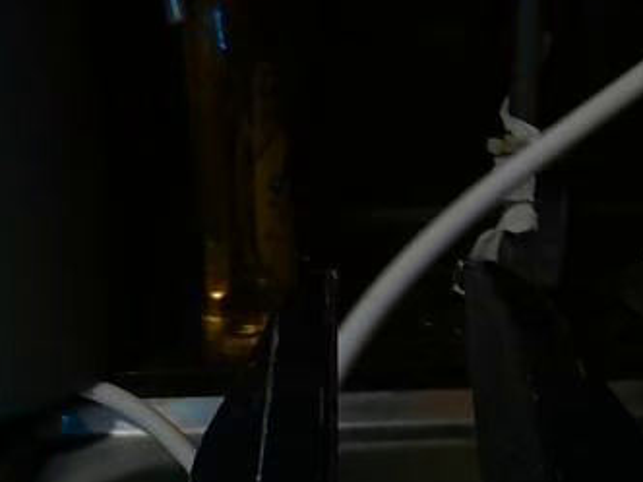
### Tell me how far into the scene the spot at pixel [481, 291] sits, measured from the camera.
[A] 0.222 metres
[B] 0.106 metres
[B]

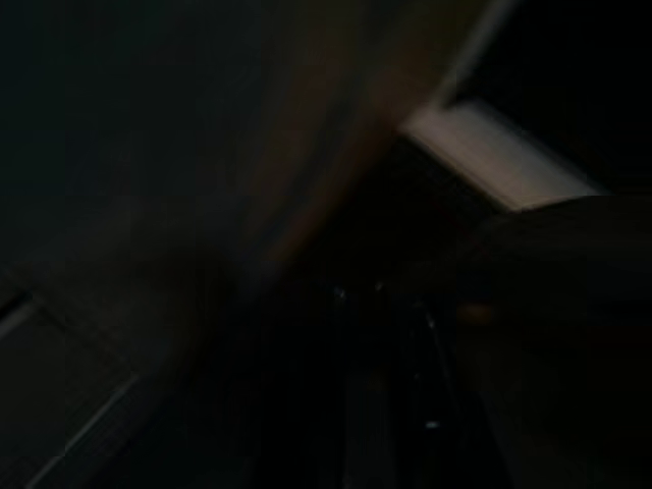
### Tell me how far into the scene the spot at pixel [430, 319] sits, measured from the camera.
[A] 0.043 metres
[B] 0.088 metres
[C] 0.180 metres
[B]

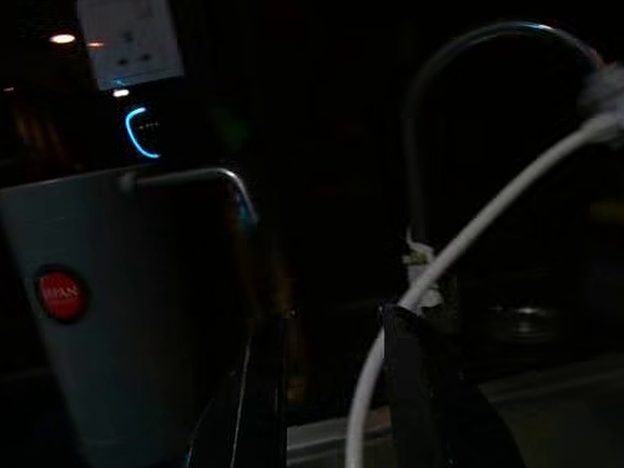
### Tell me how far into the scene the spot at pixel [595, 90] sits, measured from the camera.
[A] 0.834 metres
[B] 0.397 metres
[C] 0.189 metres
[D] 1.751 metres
[B]

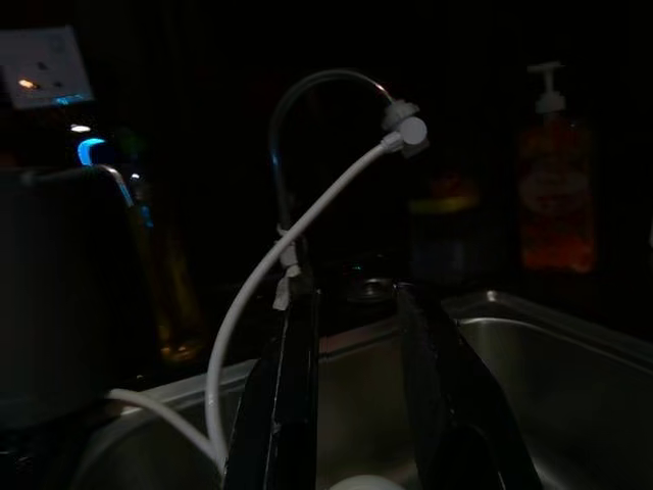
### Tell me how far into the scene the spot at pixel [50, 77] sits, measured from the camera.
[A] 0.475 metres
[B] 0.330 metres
[A]

